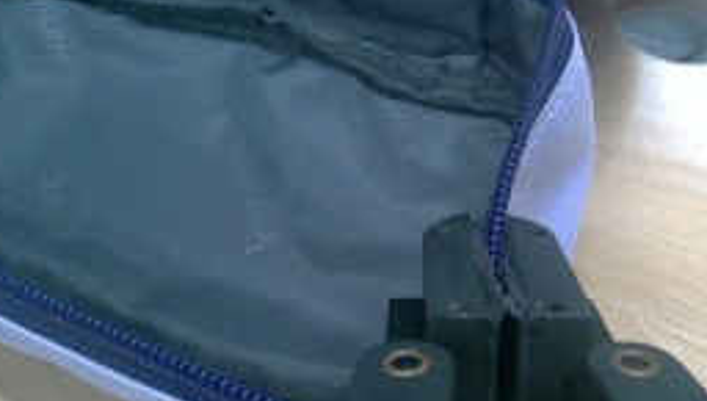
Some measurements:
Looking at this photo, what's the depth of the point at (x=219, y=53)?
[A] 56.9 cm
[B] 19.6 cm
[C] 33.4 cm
B
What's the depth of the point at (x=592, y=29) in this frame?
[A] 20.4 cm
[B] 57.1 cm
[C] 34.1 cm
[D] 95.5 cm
A
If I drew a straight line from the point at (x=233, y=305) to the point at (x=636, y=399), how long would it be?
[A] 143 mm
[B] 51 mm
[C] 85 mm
C
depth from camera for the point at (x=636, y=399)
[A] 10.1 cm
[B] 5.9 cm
B
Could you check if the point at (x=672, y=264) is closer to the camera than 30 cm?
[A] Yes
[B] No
A
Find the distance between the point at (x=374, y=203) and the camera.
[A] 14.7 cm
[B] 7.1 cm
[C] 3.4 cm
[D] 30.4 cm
A
